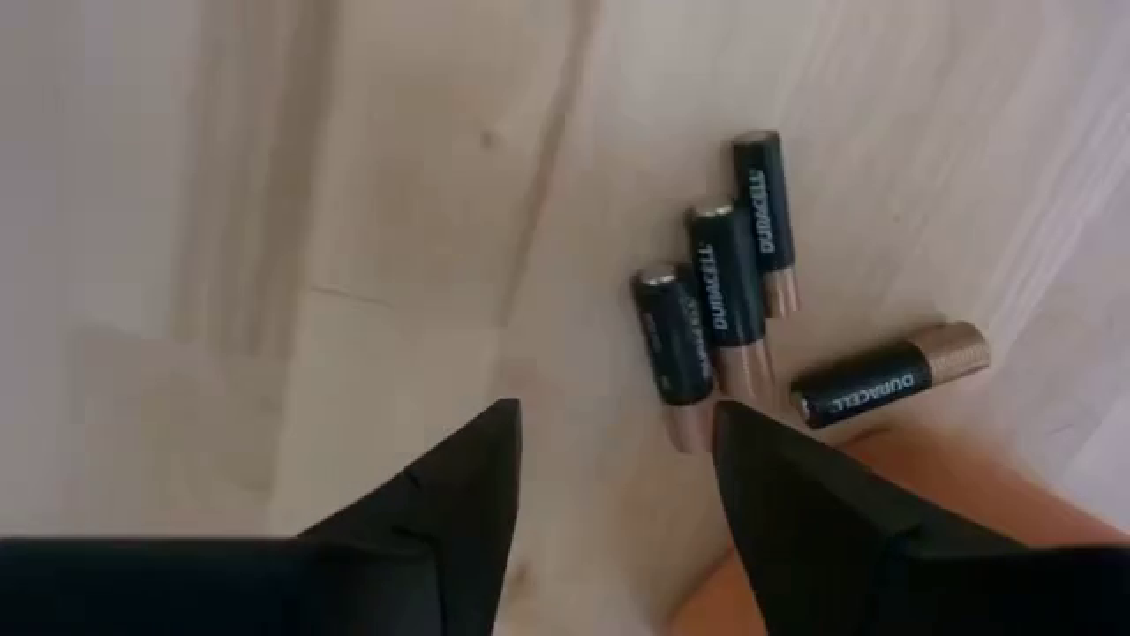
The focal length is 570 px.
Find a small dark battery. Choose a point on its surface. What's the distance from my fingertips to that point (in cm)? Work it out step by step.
Where the fingertips would meet: at (623, 416), depth ≈ 10.9 cm
Small dark battery: at (668, 311), depth ≈ 13.4 cm
Ahead = object depth − fingertip depth = 13.4 − 10.9 = 2.5 cm
Right of the fingertips ≈ 1.3 cm
Down from the fingertips ≈ -2.0 cm
Straight-line distance = √(ahead² + right² + down²) = √(2.5² + 1.3² + (-2.0)²) = 3.5 cm
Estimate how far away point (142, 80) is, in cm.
11.0
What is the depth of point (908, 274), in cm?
14.7
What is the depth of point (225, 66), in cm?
11.1
